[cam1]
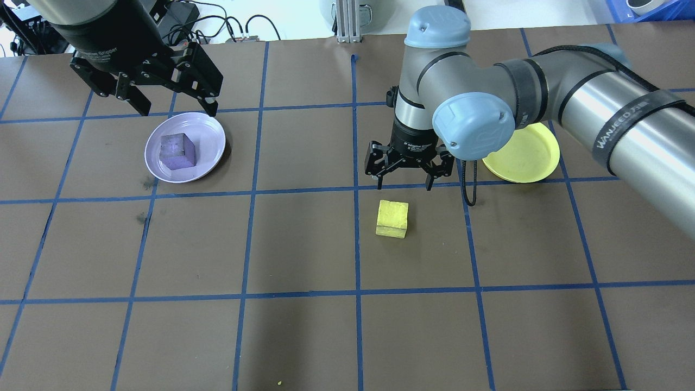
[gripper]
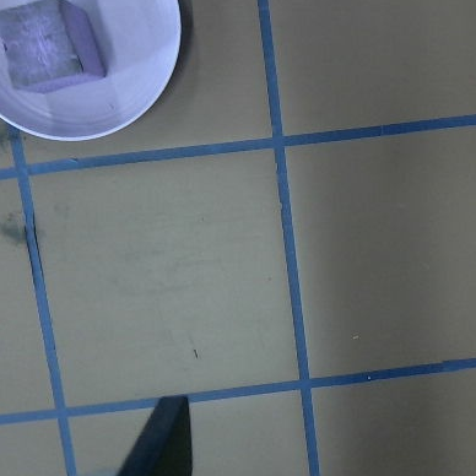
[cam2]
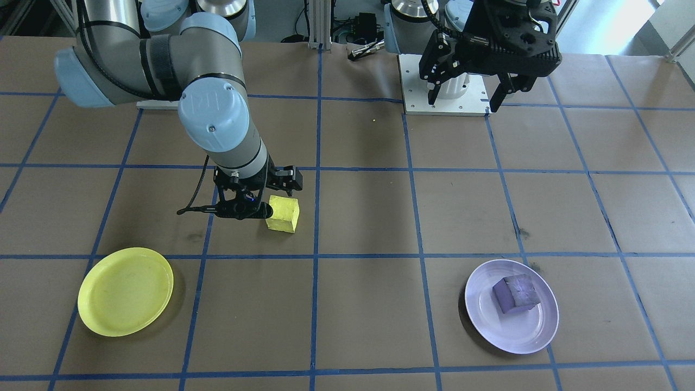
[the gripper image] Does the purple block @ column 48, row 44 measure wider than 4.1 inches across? No
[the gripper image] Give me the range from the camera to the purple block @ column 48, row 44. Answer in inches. 18.0 inches
